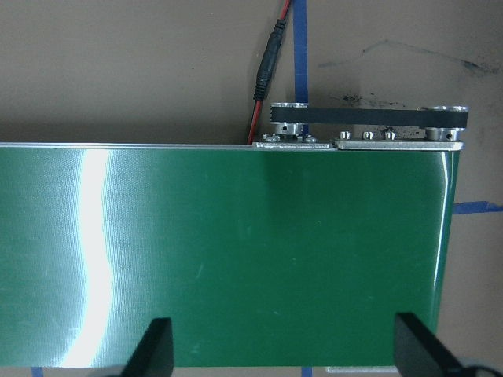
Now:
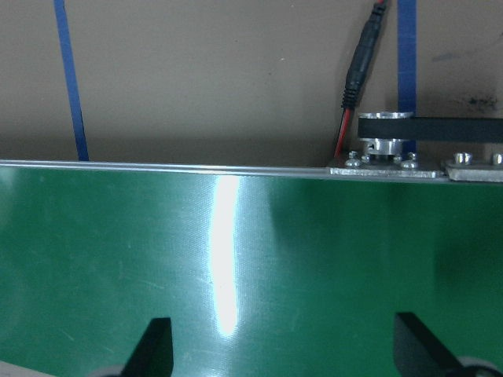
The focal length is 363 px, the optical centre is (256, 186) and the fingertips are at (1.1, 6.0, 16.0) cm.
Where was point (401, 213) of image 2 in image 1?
[307, 174]
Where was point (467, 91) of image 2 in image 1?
[341, 90]
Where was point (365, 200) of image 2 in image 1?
[282, 166]
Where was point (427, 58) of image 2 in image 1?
[314, 64]
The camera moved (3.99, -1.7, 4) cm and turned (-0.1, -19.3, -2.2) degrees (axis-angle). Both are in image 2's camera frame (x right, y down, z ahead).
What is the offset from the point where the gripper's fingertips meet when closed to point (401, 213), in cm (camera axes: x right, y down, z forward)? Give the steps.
In image 1: (307, 174)
Lens distortion: small
Corrected for the turn = (307, 174) rotated by (0.1, 19.3, 2.2) degrees = (444, 177)
Shift in x = 444 - 401 = 43 px
Pixels from centre = 444 - 256 = 188 px
Depth = (focal length * move right - pixels from centre * move ahead) / shift = (363 * 3.99 - 188 * 4) / 43 = (1448.37 - 752) / 43 = 696.37 / 43 = 16.2 cm
Right of the camera = (x - centre x) * depth / focal length = (401 - 256) * 16.2 / 363 = 6.5 cm
Down from the camera = (y - centre y) * depth / focal length = (213 - 186) * 16.2 / 363 = 1.2 cm
Offset = (right, down, depth) - fingertips = (6.5, 1.2, 16.2) - (1.1, 6.0, 16.0) = (5.4, -4.8, 0.2) cm
Between the fingers? no
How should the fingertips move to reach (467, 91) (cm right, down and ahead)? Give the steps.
In image 1: (341, 90)
Lens distortion: small
Corrected for the turn = (341, 90) rotated by (0.1, 19.3, 2.2) degrees = (492, 81)
Shift in x = 492 - 467 = 25 px
Pixels from centre = 492 - 256 = 236 px
Depth = (focal length * move right - pixels from centre * move ahead) / shift = (363 * 3.99 - 236 * 4) / 25 = (1448.37 - 944) / 25 = 504.37 / 25 = 20.2 cm
Right of the camera = (x - centre x) * depth / focal length = (467 - 256) * 20.2 / 363 = 11.7 cm
Down from the camera = (y - centre y) * depth / focal length = (91 - 186) * 20.2 / 363 = -5.3 cm
Offset = (right, down, depth) - fingertips = (11.7, -5.3, 20.2) - (1.1, 6.0, 16.0) = (10.6, -11.3, 4.2) cm
Between the fingers? no
